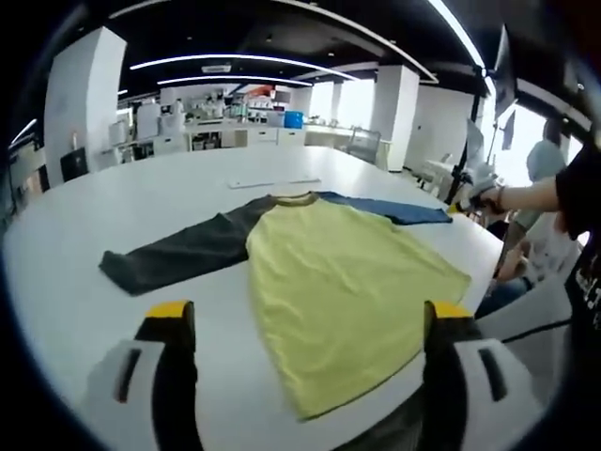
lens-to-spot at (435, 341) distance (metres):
0.06
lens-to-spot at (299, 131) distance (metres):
2.52
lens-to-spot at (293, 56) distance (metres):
4.17
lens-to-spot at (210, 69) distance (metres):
4.36
